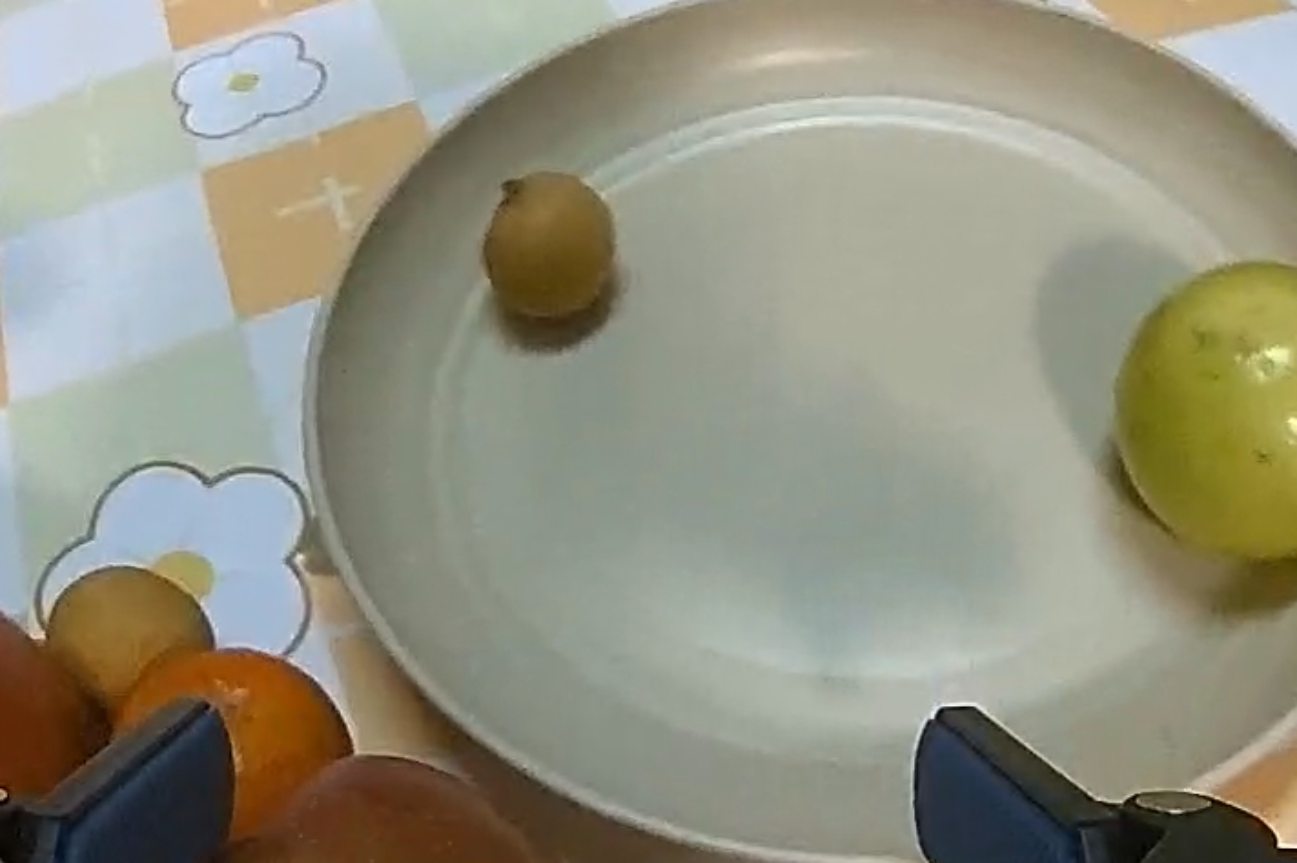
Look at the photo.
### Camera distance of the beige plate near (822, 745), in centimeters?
20.6 centimeters

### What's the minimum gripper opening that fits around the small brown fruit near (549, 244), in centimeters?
2.6 centimeters

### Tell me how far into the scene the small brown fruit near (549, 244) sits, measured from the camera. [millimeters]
254 millimeters

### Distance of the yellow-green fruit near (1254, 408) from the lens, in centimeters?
19.1 centimeters

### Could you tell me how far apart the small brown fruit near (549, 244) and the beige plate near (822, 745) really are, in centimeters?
10.5 centimeters

